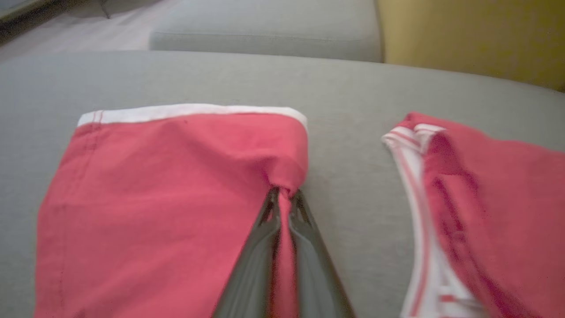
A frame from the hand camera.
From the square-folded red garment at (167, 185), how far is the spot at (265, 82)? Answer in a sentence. The real-world distance between the square-folded red garment at (167, 185) and the spot at (265, 82) is approximately 164 mm.
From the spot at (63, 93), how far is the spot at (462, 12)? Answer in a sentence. The real-world distance between the spot at (63, 93) and the spot at (462, 12) is approximately 558 mm.
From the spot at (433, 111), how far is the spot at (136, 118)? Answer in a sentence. The real-world distance between the spot at (433, 111) and the spot at (136, 118) is approximately 295 mm.
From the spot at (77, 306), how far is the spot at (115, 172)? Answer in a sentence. The real-world distance between the spot at (77, 306) and the spot at (115, 172) is approximately 87 mm.
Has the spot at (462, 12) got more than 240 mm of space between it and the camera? yes
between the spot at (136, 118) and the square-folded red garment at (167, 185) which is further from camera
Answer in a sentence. Of the spot at (136, 118) and the square-folded red garment at (167, 185), the more distant from the viewpoint is the spot at (136, 118).
